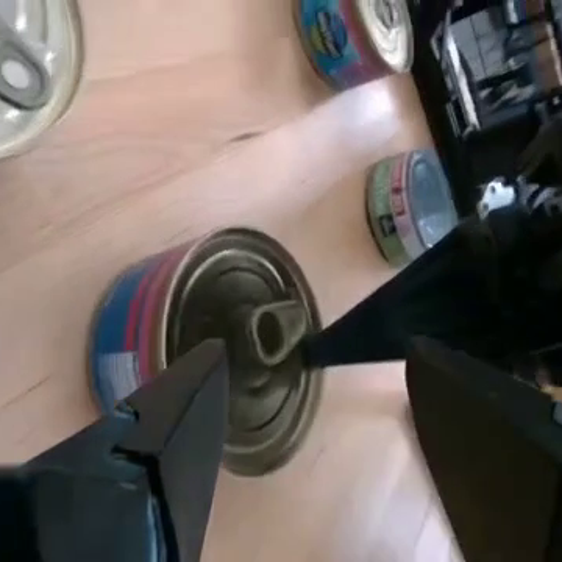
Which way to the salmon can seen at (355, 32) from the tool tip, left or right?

right

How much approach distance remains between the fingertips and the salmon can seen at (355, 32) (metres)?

0.243 m

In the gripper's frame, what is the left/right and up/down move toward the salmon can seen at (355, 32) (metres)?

0.047 m right, then 0.089 m up

